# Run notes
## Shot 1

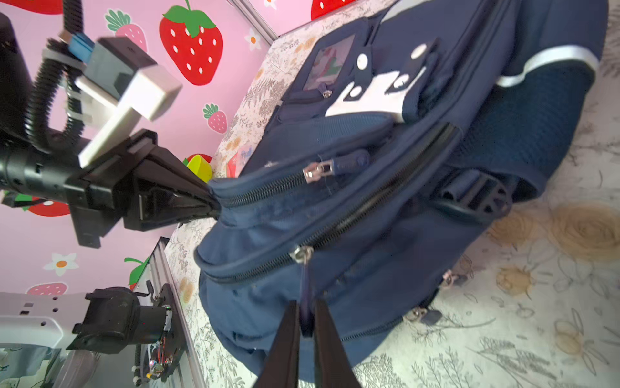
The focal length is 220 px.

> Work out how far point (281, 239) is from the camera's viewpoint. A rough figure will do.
Approximately 0.14 m.
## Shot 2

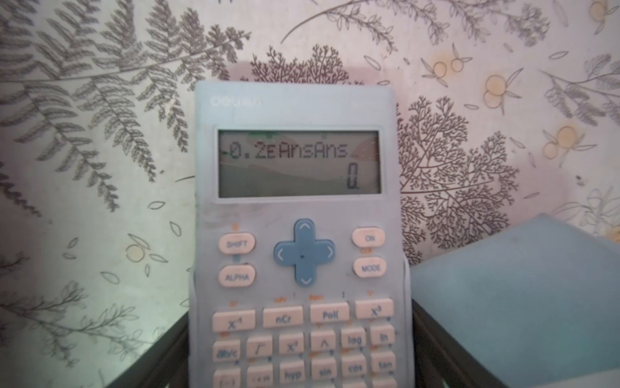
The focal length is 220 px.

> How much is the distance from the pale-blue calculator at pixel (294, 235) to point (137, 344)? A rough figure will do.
0.09 m or so.
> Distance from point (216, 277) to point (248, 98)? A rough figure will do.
Approximately 0.06 m.
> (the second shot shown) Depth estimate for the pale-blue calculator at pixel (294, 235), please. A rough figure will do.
Looks like 0.07 m.
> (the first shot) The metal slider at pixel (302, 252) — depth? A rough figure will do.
0.12 m or so.
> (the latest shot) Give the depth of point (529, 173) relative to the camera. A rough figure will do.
Approximately 0.11 m.
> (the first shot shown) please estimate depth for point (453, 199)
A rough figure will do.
That's 0.14 m.
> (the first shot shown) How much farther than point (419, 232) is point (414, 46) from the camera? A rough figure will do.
Depth difference is 0.08 m.
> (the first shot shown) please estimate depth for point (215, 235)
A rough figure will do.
0.17 m or so.
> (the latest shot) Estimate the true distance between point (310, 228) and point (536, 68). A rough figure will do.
roughly 0.14 m
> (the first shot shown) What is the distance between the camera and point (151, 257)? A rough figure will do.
The camera is 0.69 m from point (151, 257).
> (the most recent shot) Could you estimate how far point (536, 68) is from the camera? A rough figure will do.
Point (536, 68) sits about 0.11 m away.
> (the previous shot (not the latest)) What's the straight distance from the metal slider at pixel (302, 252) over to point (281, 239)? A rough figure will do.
Straight line: 0.02 m.
